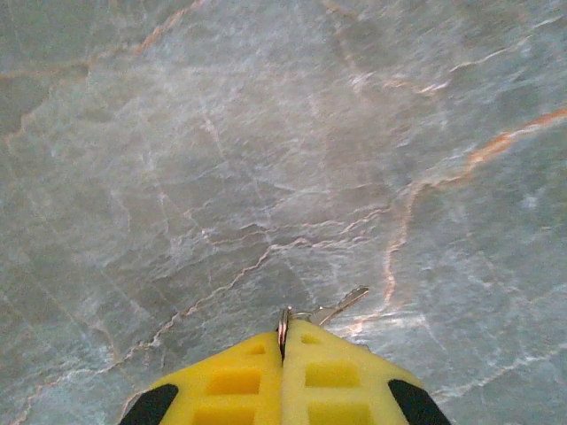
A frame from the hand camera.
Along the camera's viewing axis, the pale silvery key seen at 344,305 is 0.12 metres out.
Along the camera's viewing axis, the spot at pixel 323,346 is 0.08 metres out.
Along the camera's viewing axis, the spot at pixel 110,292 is 0.11 metres out.
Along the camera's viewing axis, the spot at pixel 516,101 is 0.12 metres out.
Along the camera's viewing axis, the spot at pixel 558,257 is 0.13 metres out.
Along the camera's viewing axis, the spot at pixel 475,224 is 0.13 metres out.
